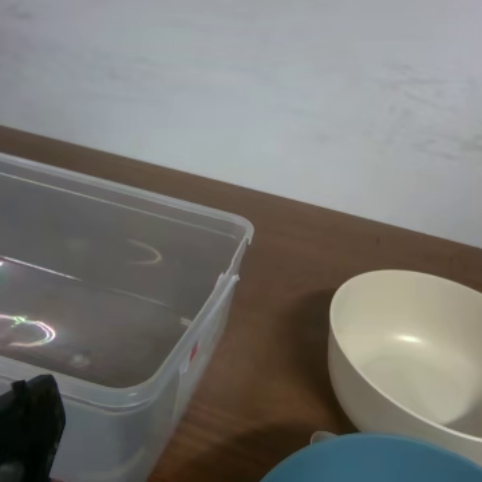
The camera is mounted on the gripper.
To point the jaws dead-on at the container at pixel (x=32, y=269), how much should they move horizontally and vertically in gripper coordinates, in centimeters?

left 21.9 cm and down 11.7 cm

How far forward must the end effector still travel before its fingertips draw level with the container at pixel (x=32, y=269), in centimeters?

27.3 cm

